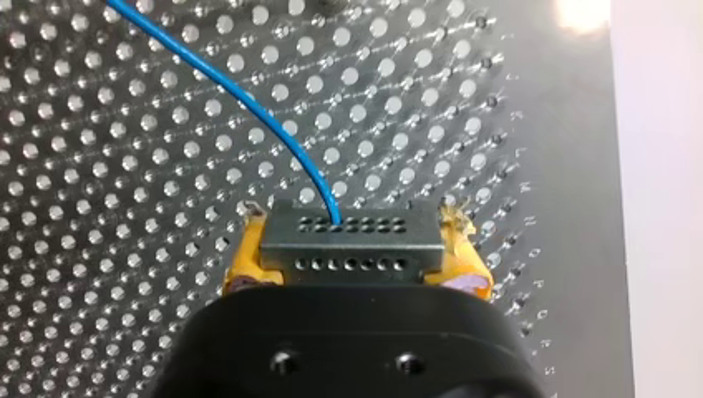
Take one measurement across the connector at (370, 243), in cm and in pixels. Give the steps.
Physical size ≈ 4.3 cm
Edges: (262, 242), (443, 244)
Size in the image = √((443 - 262)² + (244 - 242)²) = 181 px
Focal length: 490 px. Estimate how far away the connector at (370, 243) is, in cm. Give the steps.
Distance = focal length · physical size / size in the image = 490 · 4.3 / 181 = 11.6 cm
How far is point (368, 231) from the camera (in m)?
0.123
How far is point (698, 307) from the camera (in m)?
0.300
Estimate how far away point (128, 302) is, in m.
0.332
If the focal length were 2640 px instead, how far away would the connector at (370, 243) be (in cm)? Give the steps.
Distance = focal length · physical size / size in the image = 2640 · 4.3 / 181 = 62.7 cm
